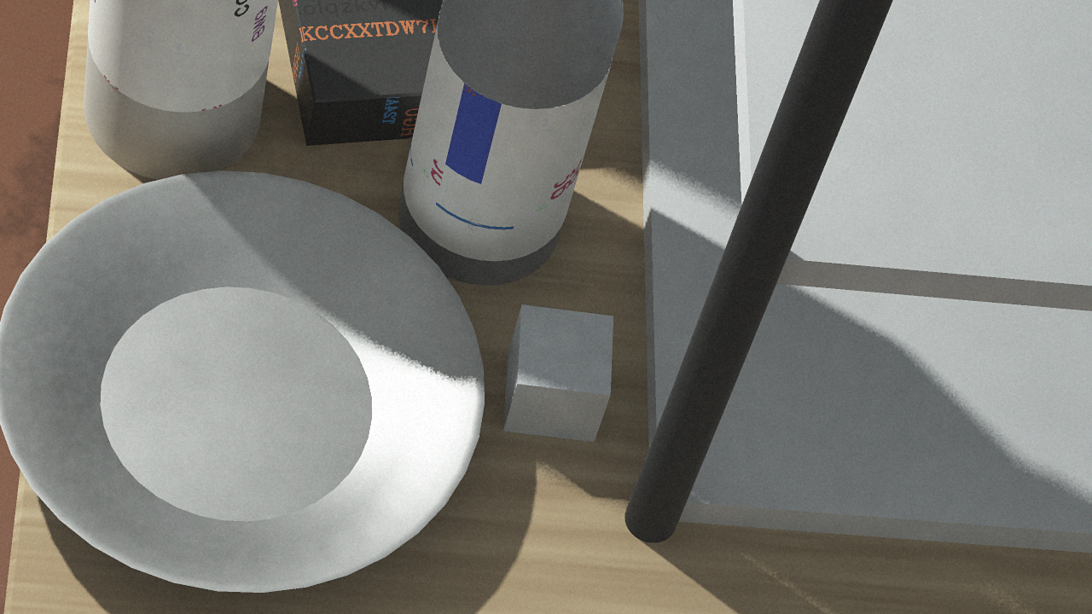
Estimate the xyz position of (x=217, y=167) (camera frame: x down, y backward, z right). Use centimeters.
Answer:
(-4.7, -105.8, -11.0)

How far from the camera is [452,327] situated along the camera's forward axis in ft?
3.344

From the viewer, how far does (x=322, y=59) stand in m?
1.060

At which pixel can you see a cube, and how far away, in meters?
(558,373), 1.004 meters

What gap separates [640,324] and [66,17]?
87.8 centimetres

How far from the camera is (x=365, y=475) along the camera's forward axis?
3.281ft

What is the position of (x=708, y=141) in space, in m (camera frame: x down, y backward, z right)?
(-0.057, -1.085, 0.056)

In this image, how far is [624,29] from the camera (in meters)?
1.122

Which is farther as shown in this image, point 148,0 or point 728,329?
point 148,0

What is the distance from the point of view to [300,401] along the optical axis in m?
1.014

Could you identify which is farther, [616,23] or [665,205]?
[665,205]

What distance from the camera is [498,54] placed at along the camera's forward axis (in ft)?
3.128

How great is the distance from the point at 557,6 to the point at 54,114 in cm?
92.1

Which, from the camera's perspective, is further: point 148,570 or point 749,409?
point 749,409

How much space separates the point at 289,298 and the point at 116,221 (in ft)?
0.203

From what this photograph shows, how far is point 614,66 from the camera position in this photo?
111.2cm

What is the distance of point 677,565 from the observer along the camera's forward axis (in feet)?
3.309

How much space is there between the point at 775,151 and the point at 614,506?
0.213 m
